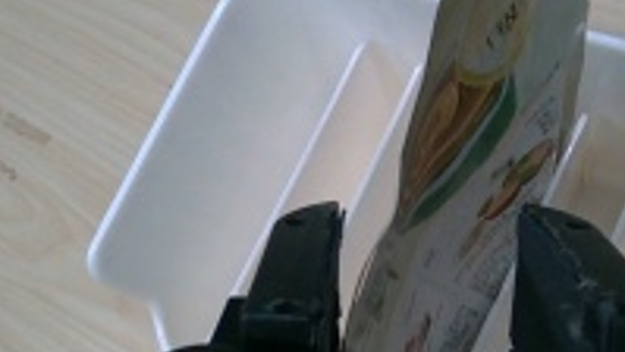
Question: In terms of depth, which comes first from the camera: the point at (x=623, y=80) or the point at (x=274, y=168)?
Answer: point at (x=623, y=80)

Question: In terms of depth, which comes first from the camera: the point at (x=312, y=1) or the point at (x=139, y=29)?
Answer: point at (x=312, y=1)

Question: In terms of depth, which comes first from the camera: the point at (x=585, y=130) or the point at (x=246, y=221)?
Answer: point at (x=585, y=130)

